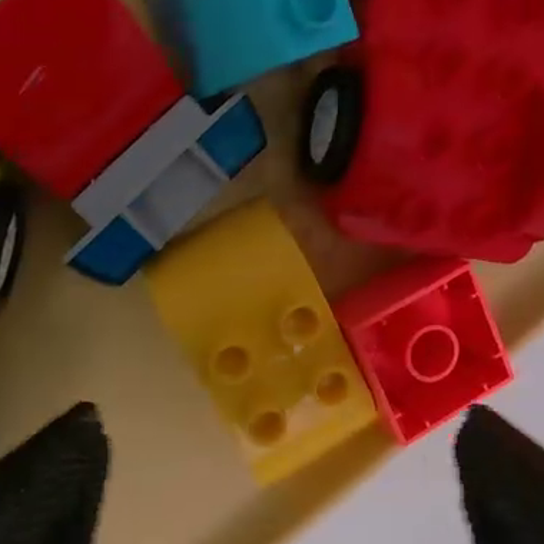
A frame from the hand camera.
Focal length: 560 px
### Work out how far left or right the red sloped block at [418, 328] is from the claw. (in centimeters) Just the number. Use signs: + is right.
3.1

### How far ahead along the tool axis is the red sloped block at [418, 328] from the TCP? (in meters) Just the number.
0.033

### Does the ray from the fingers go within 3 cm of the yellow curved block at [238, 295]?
yep

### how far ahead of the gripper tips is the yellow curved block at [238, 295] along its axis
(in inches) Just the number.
1.2

